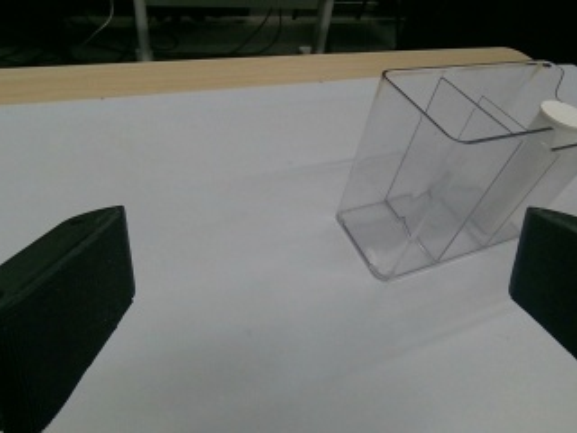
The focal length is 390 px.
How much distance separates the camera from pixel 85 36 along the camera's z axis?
162.7 centimetres

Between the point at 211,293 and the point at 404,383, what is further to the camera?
the point at 211,293

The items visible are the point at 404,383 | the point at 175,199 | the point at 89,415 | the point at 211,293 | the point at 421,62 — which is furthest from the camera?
the point at 421,62

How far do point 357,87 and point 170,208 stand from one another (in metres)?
0.241

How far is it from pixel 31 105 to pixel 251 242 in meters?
0.210

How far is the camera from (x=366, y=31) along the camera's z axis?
2.171m

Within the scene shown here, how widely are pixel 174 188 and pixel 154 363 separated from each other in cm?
11.9

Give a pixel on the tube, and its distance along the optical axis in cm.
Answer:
(536, 154), 19.1 cm

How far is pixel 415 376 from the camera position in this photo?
0.637 feet

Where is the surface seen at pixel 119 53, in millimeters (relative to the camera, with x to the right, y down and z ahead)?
(-688, -667, 1604)

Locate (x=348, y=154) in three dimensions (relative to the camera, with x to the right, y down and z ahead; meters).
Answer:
(0.049, -0.050, 0.316)

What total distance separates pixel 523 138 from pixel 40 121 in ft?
1.027

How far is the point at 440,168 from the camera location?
169 mm

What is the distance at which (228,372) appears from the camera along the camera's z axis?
0.603 ft

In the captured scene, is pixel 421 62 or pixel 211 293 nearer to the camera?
pixel 211 293

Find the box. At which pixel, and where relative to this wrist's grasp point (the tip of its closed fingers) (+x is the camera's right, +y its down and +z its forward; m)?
[417, 208], offset (0.051, -0.006, 0.079)

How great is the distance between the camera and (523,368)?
0.205 metres

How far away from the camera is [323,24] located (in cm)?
162.8

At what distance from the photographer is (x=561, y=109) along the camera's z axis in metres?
0.218
